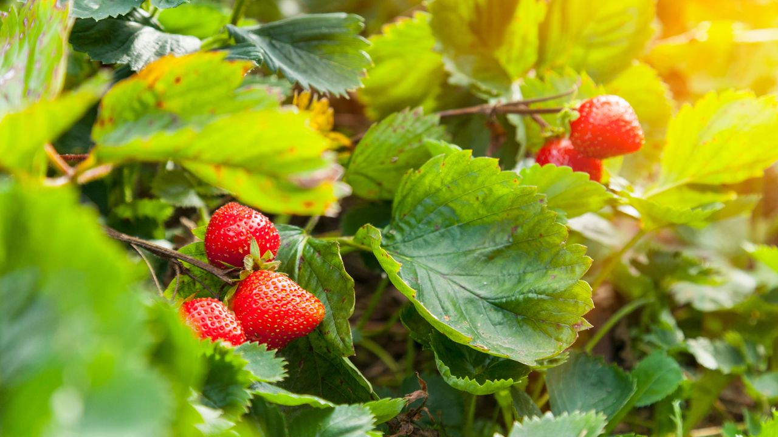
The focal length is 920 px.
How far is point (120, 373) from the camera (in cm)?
18.5
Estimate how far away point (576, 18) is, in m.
0.437
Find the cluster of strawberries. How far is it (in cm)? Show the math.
Location: (257, 291)
Edges: (222, 207), (275, 348)
Apparent size = √((275 − 222)² + (348 − 207)²) = 151 px
True size ≈ 4.8 cm
Depth = focal length × true size ÷ apparent size = 920 × 4.8 ÷ 151 = 29.2 cm
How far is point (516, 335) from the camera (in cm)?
31.2
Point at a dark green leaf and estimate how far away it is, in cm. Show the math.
Location: (485, 258)
Edges: (400, 186), (574, 340)
Apparent size = √((574 − 400)² + (340 − 186)²) = 232 px
True size ≈ 8.2 cm
Depth = focal length × true size ÷ apparent size = 920 × 8.2 ÷ 232 = 32.5 cm
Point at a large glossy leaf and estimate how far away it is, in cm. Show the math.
Location: (214, 121)
Edges: (109, 93), (342, 186)
Apparent size = √((342 − 109)² + (186 − 93)²) = 251 px
True size ≈ 6.3 cm
Depth = focal length × true size ÷ apparent size = 920 × 6.3 ÷ 251 = 23.1 cm
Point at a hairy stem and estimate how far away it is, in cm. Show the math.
Location: (168, 254)
Edges: (103, 228), (232, 279)
Apparent size = √((232 − 103)² + (279 − 228)²) = 139 px
True size ≈ 4.4 cm
Depth = focal length × true size ÷ apparent size = 920 × 4.4 ÷ 139 = 29.1 cm
